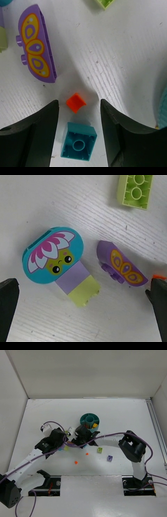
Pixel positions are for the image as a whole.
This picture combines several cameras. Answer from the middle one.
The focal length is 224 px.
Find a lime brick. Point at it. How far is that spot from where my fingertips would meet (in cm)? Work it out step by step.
Where the fingertips would meet: pixel (82, 283), depth ≈ 14.9 cm
Lime brick: pixel (137, 184), depth ≈ 24.1 cm
Ahead = object depth - fingertip depth = 24.1 - 14.9 = 9.2 cm
Right of the fingertips ≈ 5.6 cm
Down from the fingertips ≈ -9.7 cm
Distance = √(ahead² + right² + down²) = √(9.2² + 5.6² + (-9.7)²) = 14.5 cm
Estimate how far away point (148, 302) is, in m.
0.291
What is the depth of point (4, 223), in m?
0.222
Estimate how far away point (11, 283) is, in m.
0.141
